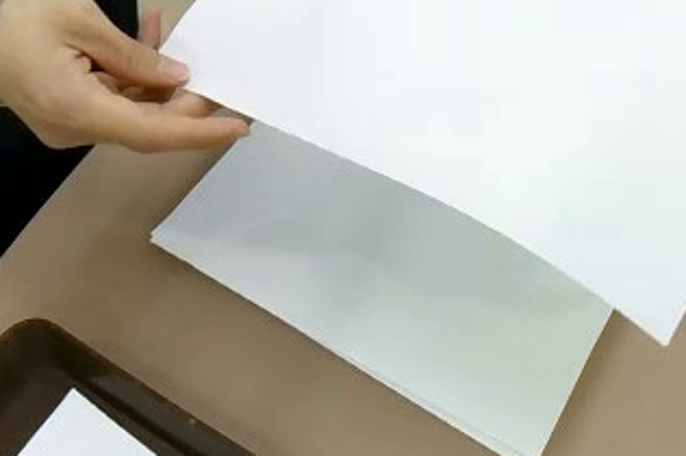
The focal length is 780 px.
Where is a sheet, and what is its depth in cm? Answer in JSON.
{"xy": [404, 287], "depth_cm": 52.3}
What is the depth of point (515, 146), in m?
0.362
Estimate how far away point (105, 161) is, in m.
0.541
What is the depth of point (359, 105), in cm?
37.6
